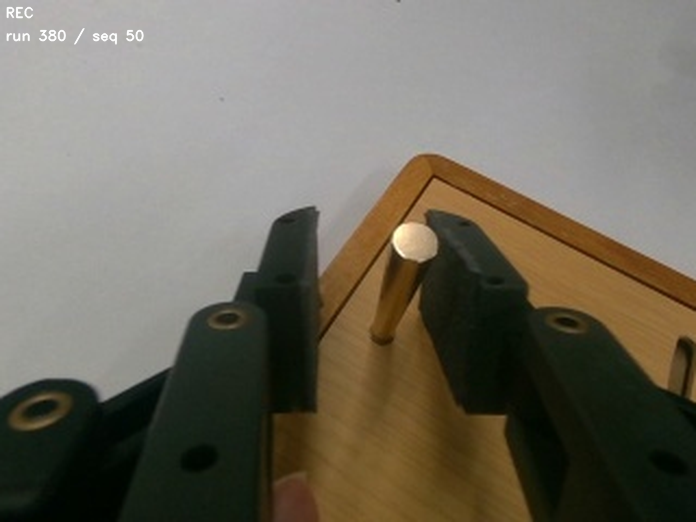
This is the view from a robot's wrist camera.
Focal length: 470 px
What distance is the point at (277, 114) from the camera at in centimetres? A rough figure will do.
18
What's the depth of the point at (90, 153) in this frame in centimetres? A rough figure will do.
16
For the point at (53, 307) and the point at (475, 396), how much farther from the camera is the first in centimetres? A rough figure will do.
5
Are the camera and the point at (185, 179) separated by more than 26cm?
no
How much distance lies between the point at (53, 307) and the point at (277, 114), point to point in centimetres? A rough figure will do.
10
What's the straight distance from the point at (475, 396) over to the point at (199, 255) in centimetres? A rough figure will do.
9
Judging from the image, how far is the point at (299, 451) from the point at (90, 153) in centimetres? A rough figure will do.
13
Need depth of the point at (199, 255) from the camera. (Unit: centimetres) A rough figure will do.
14
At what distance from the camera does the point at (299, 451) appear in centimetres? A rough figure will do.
9
